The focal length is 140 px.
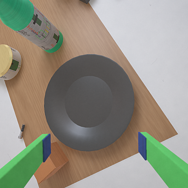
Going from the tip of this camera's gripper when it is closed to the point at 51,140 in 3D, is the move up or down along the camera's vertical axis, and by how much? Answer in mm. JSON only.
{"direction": "down", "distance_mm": 55}

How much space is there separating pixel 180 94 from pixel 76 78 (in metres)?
0.193

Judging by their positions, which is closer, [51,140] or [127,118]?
[127,118]

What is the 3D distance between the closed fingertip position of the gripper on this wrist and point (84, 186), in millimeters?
185

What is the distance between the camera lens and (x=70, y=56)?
304 mm

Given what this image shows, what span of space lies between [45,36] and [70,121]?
0.176 m

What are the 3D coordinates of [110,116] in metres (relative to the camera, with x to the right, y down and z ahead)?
(0.031, 0.041, 0.249)

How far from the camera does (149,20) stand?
257 mm

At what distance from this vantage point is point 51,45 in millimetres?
297

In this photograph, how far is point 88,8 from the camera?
0.306 metres

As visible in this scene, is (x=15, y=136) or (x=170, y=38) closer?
(x=170, y=38)

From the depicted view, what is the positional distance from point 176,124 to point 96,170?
0.161m

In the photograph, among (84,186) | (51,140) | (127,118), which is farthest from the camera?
(51,140)

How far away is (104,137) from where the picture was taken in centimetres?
23.8

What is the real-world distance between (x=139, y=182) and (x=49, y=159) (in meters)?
0.156

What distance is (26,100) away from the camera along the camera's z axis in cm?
32.8

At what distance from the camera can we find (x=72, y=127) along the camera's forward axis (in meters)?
0.269

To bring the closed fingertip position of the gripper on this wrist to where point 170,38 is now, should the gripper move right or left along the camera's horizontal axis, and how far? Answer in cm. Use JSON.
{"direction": "right", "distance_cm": 13.5}

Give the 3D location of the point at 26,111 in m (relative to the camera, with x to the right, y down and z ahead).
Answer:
(-0.162, 0.041, 0.324)

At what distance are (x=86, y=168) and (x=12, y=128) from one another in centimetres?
20.8

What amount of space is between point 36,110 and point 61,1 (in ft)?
0.898

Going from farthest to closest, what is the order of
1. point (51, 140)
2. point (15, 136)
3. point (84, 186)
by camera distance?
point (15, 136) → point (51, 140) → point (84, 186)

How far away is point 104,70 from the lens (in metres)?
0.260

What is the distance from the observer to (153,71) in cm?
24.2

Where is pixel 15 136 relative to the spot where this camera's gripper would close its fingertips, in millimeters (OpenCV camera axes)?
(-188, 58, 202)

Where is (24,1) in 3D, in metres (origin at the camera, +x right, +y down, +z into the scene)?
(-0.110, -0.146, 0.215)
